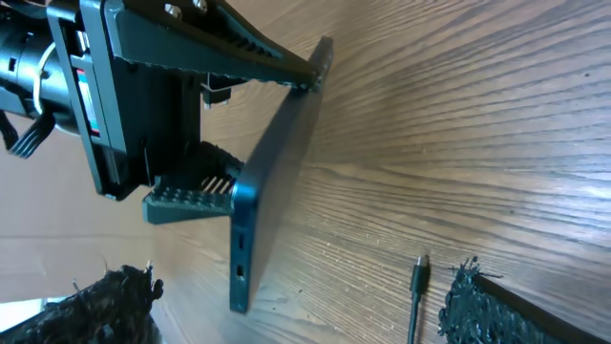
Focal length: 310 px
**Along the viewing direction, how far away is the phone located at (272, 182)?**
102 millimetres.

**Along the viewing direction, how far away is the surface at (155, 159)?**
178 millimetres.

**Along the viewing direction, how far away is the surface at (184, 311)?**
623 millimetres.

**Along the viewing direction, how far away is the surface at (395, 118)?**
273 millimetres.

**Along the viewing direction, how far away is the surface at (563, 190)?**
176 millimetres.

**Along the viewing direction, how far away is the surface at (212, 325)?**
514 millimetres.

